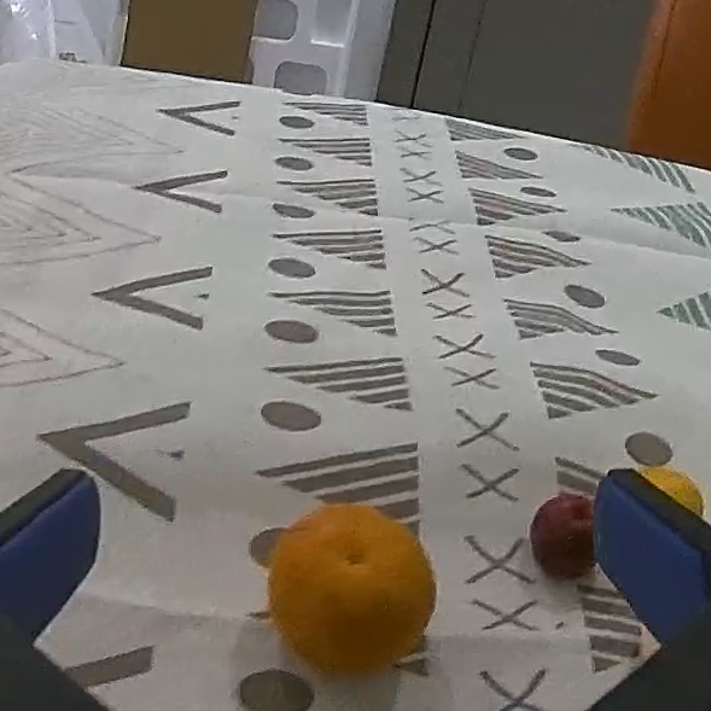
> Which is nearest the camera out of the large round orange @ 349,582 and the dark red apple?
The large round orange
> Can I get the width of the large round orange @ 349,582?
4.0 cm
